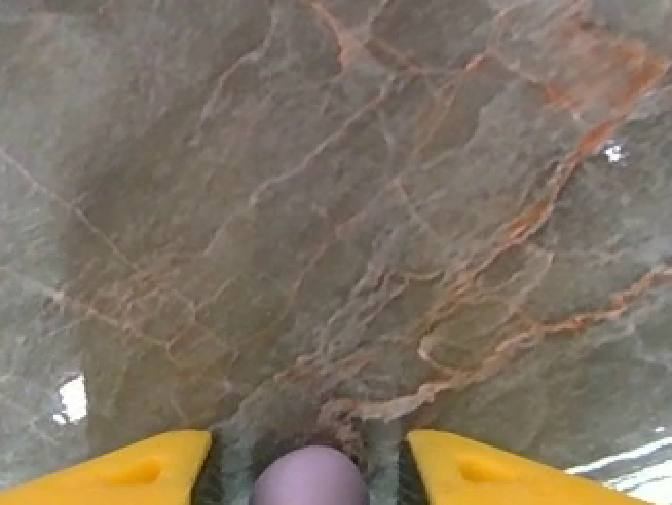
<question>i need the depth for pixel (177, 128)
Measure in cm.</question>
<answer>Seen from the camera, pixel (177, 128) lies at a depth of 7.6 centimetres.</answer>
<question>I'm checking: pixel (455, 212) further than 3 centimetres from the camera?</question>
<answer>Yes</answer>
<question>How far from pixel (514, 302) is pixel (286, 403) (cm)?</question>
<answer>A straight line from pixel (286, 403) to pixel (514, 302) would be 2.7 centimetres long.</answer>
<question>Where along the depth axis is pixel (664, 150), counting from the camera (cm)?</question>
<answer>The depth at pixel (664, 150) is 7.6 centimetres.</answer>
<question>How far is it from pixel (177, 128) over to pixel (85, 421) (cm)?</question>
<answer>Pixel (177, 128) and pixel (85, 421) are 3.8 centimetres apart.</answer>
